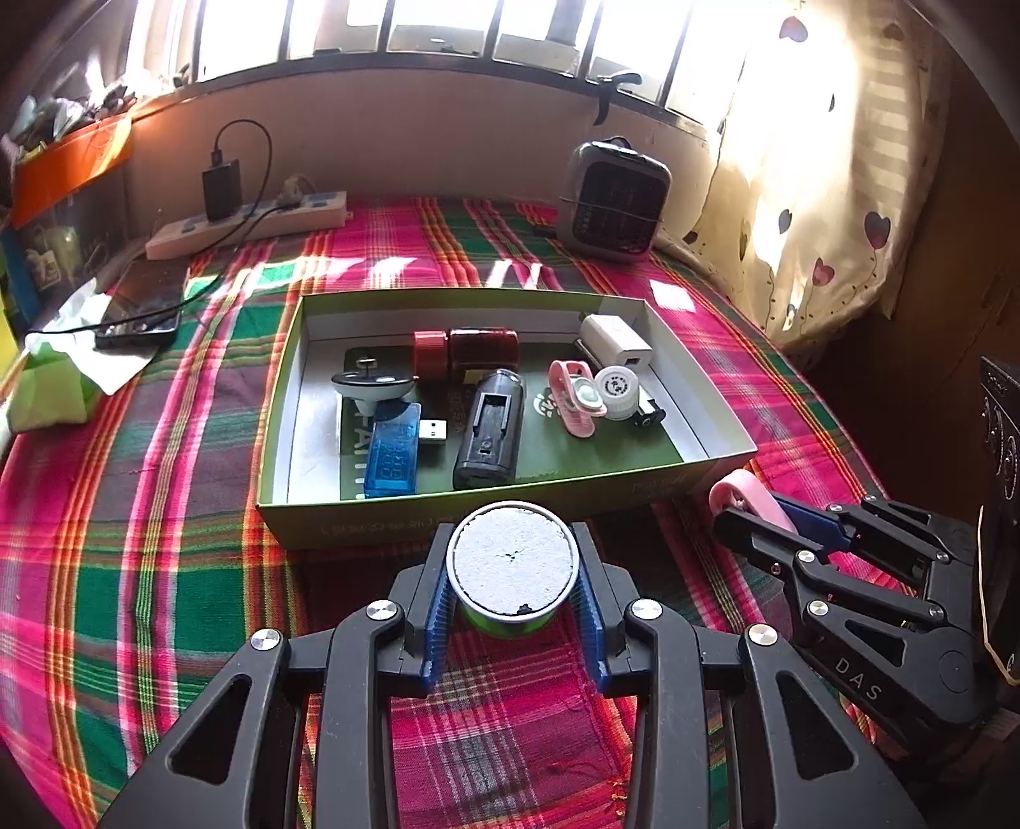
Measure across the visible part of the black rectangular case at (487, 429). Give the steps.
True span ≈ 2.5 cm
Endpoints: (467, 427), (520, 433)
Span in the image = √((520 - 467)² + (433 - 427)²) = 53 px
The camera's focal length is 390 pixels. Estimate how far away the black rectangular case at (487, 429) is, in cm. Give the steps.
Distance from the camera = focal length × true span / span in the image = 390 × 2.5 / 53 = 18.4 cm
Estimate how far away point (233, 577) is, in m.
0.13
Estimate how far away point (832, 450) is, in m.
0.27
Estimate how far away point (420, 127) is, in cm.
39.9
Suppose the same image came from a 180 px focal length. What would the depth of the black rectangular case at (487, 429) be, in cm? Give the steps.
Distance from the camera = focal length × true span / span in the image = 180 × 2.5 / 53 = 8.5 cm
